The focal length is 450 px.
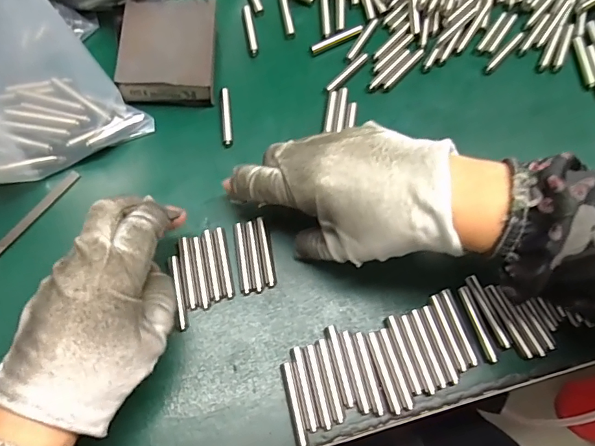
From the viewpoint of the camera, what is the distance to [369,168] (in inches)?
9.61

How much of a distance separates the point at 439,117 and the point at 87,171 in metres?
0.270

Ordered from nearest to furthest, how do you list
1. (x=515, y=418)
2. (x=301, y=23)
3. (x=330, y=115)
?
(x=330, y=115)
(x=301, y=23)
(x=515, y=418)

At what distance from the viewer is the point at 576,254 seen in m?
0.215

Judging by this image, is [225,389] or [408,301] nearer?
[225,389]

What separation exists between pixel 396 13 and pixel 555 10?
137 millimetres

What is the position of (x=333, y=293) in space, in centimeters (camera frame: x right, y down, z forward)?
(2.3, 4.7, 30.1)

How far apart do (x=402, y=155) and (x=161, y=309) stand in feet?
0.503

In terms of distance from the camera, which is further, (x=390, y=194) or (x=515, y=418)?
(x=515, y=418)

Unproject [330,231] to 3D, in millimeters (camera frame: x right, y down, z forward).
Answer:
(18, 5, 258)

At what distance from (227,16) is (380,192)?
24.7cm

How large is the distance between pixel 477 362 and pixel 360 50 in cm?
25.1

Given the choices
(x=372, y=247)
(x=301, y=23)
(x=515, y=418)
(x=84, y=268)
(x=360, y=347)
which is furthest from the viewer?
(x=515, y=418)

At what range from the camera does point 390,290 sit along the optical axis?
30.5 cm

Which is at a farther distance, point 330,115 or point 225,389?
point 330,115

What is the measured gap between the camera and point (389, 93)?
1.217 ft

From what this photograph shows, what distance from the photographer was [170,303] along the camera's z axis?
0.250 metres

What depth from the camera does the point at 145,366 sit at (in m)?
0.224

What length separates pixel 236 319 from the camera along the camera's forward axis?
0.288 metres

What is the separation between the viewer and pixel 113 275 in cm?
21.7

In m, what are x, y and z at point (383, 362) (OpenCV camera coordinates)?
(0.052, 0.085, 0.279)

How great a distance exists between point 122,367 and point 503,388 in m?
0.225

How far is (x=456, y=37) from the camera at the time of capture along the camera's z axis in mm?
389
